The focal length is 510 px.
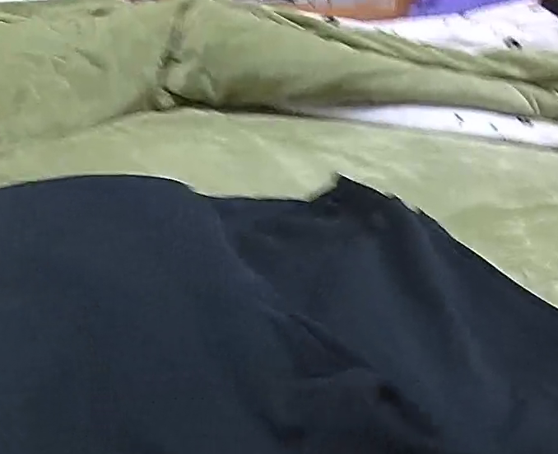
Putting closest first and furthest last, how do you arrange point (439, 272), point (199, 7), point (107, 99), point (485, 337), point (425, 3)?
point (485, 337), point (439, 272), point (107, 99), point (199, 7), point (425, 3)

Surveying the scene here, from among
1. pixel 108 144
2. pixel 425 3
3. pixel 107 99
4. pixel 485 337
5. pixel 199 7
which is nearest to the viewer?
pixel 485 337

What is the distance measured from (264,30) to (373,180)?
327mm

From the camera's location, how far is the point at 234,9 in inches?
29.35

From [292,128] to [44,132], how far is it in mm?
327

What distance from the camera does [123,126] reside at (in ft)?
2.131

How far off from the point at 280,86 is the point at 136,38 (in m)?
0.226

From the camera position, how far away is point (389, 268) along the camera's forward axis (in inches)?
13.07

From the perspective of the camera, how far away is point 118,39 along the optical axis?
2.265 feet

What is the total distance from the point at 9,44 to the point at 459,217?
68.1cm

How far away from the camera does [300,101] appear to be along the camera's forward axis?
2.302ft

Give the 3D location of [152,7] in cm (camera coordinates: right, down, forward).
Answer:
(-19.6, -35.4, 72.7)

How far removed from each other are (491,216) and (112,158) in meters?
0.411

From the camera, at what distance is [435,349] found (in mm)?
261

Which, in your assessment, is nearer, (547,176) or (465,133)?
(547,176)

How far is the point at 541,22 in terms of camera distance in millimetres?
795

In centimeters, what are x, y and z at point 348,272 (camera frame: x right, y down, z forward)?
(4.6, 3.0, 33.4)

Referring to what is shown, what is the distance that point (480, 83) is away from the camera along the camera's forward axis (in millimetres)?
717

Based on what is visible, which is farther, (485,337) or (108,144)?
(108,144)

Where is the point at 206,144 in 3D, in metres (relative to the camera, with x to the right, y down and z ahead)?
(-0.086, -0.101, 0.600)

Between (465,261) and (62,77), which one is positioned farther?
(62,77)

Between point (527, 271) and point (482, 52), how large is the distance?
1.680 ft

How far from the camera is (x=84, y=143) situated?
1.972 feet
